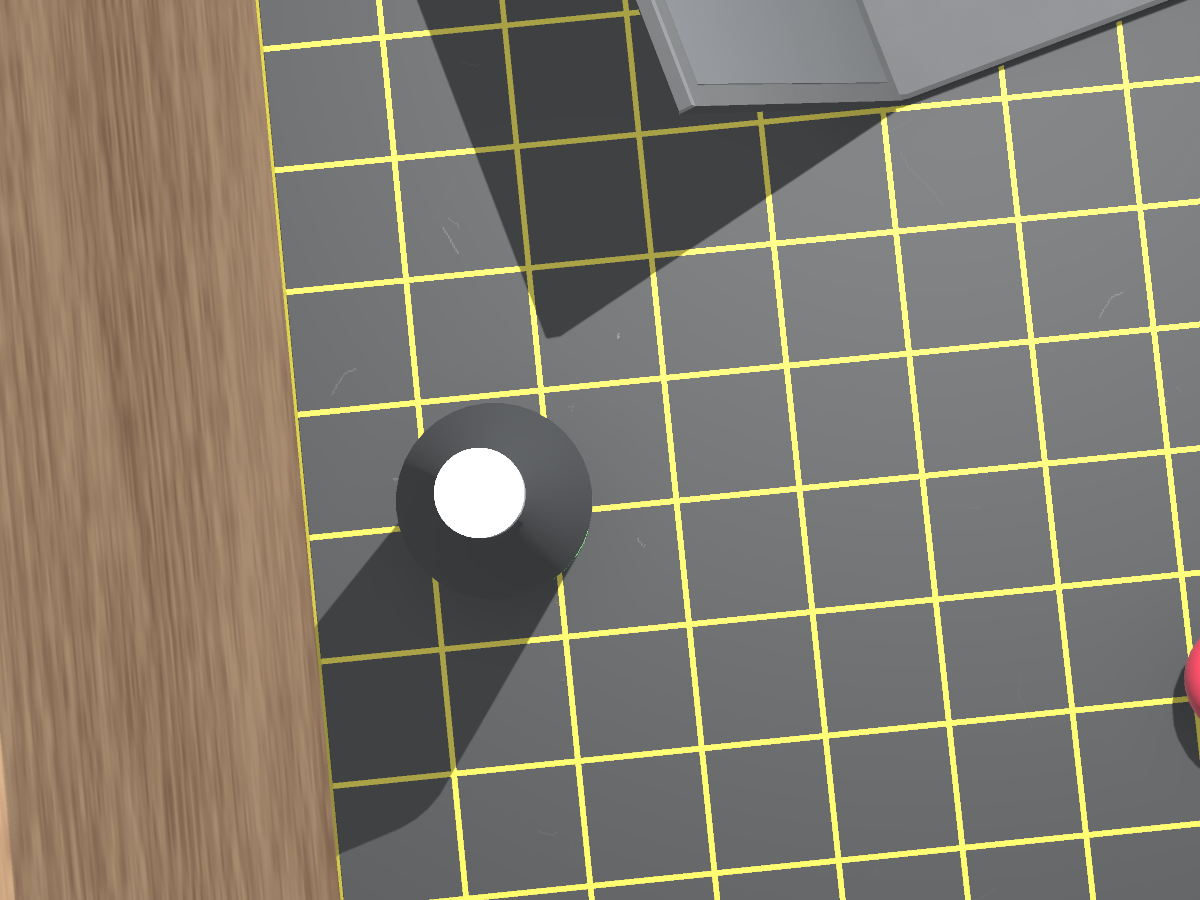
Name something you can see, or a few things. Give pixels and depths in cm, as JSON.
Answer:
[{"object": "bottle", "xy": [494, 501], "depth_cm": 71.0}]

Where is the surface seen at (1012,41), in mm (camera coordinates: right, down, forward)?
(195, -193, 1011)

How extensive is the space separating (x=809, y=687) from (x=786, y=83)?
0.287m

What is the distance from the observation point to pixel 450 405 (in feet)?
3.324

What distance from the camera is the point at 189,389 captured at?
6.095 ft

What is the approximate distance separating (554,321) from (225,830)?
96.0 cm

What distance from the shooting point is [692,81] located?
0.831m

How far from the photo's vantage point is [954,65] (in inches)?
39.76

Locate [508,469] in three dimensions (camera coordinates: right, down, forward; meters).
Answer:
(-0.030, 0.006, 0.711)

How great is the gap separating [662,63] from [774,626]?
0.300 m

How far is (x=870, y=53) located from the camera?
995 mm

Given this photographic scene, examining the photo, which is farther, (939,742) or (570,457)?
(939,742)

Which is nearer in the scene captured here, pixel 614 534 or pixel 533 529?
pixel 533 529

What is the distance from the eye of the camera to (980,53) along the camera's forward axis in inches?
39.78

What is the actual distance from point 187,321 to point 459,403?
901 mm

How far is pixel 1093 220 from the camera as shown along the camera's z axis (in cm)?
101.9

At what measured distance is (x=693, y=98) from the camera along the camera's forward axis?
827 mm
